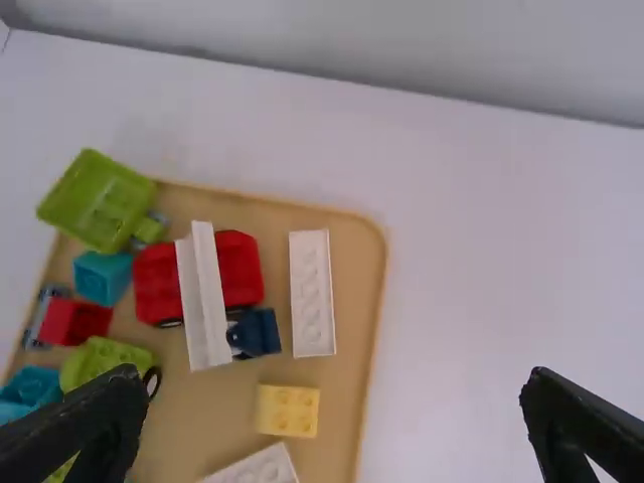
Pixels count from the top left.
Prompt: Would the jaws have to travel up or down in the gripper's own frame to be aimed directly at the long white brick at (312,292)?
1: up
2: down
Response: 2: down

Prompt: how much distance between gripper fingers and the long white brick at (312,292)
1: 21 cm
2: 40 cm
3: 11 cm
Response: 1: 21 cm

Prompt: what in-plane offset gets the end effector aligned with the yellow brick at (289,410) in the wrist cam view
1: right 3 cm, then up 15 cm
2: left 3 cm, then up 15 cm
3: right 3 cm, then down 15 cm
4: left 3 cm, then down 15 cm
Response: 4: left 3 cm, then down 15 cm

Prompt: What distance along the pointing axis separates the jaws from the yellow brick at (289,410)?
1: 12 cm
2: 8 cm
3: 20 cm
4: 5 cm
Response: 1: 12 cm

